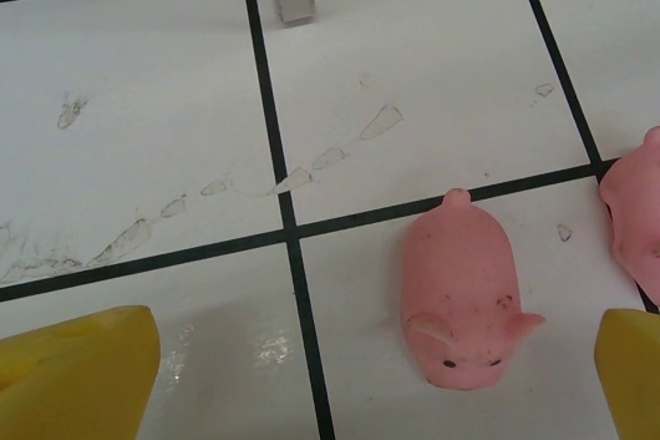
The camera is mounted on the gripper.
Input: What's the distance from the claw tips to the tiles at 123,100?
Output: 4.5 inches from the fingertips.
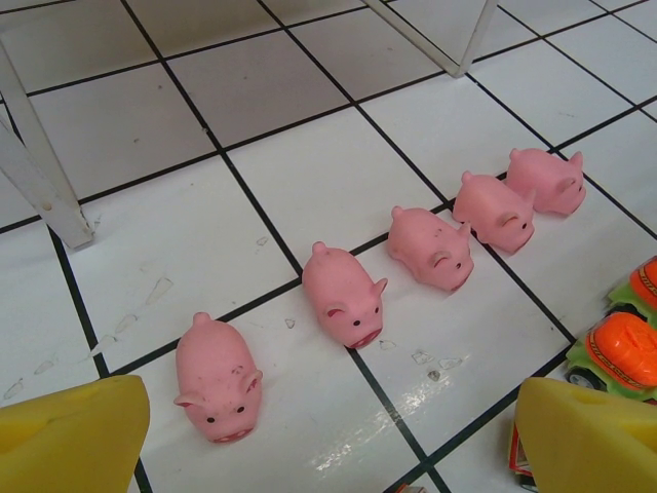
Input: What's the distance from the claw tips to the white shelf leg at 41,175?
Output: 5.9 inches from the fingertips.
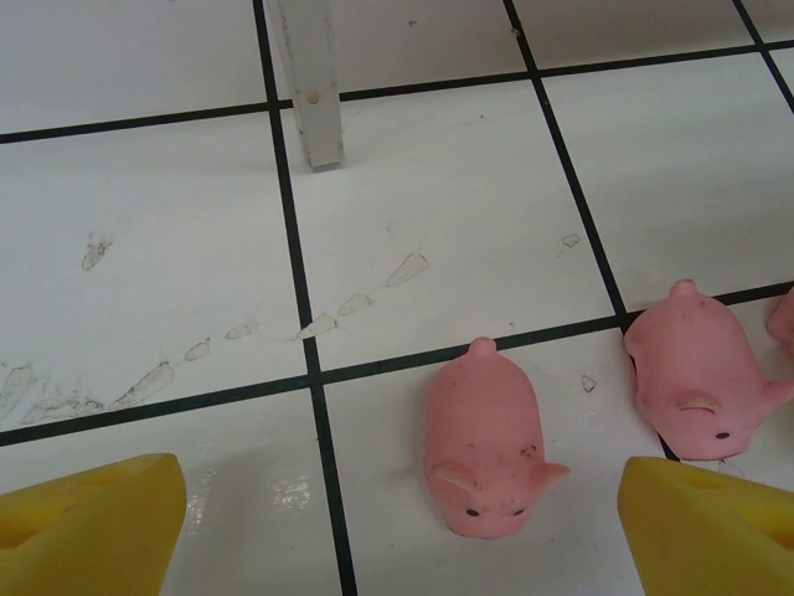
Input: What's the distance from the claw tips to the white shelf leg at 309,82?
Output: 4.0 inches from the fingertips.
